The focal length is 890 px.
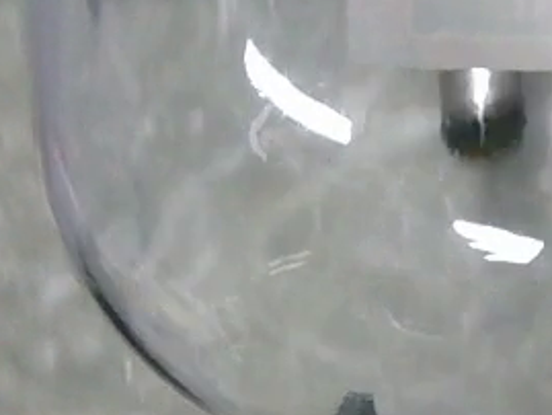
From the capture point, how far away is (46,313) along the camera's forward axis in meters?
0.392

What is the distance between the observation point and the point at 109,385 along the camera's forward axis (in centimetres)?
37.5

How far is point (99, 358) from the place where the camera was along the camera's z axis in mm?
379

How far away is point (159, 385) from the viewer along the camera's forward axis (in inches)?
14.46

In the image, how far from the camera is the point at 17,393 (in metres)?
0.388

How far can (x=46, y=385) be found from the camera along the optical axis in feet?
1.260
